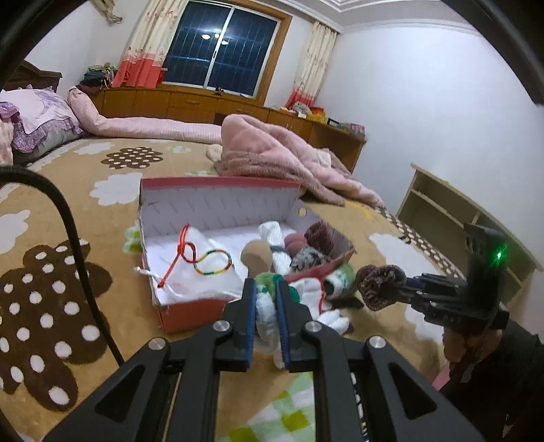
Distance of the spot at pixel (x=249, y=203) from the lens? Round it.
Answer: Estimated at 35 cm.
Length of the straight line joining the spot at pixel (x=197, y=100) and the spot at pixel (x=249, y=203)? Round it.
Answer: 212 cm
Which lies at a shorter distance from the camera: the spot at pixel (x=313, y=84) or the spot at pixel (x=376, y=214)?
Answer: The spot at pixel (x=376, y=214), it seems.
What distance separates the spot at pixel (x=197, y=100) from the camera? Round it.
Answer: The depth is 183 cm.
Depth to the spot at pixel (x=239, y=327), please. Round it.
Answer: It's about 8 cm away.
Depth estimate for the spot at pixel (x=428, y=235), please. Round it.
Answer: The depth is 115 cm.
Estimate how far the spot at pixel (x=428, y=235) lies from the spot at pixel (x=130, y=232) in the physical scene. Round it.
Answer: Estimated: 164 cm.
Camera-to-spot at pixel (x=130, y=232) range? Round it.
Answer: The depth is 28 cm.
